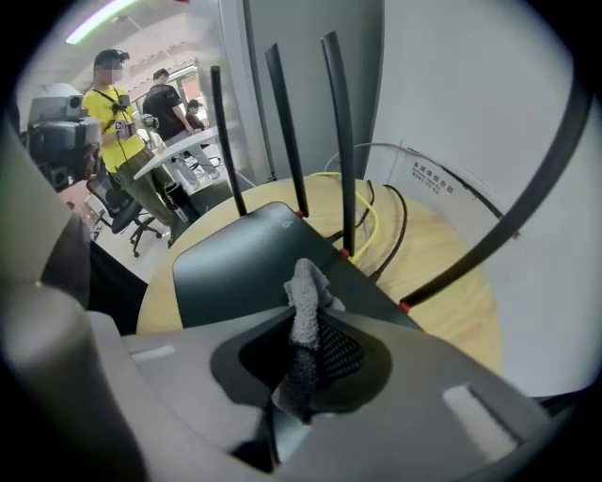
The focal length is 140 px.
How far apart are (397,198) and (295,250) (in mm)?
257

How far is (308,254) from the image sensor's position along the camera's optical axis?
0.464 feet

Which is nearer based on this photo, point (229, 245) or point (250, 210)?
point (229, 245)

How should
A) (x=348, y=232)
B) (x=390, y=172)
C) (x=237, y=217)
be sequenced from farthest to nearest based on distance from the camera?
1. (x=390, y=172)
2. (x=237, y=217)
3. (x=348, y=232)

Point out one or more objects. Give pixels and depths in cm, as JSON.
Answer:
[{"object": "grey cloth", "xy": [306, 288], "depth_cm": 10.3}]

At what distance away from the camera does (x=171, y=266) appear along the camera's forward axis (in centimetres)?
19.2

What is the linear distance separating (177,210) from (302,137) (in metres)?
0.615

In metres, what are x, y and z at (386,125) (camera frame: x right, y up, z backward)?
(0.208, 0.280, -0.264)

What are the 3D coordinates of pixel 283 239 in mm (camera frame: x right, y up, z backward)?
(-20, -1, -155)

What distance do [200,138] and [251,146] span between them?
79.7 centimetres

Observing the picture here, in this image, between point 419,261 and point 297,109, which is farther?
point 297,109

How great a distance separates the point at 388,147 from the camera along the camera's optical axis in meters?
0.289

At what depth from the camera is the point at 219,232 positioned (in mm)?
169

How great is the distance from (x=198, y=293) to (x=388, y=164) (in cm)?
46.1

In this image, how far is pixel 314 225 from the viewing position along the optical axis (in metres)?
0.227

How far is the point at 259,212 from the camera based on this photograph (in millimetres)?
186

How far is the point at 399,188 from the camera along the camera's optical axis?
0.313 m

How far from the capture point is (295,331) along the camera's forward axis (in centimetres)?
9.2
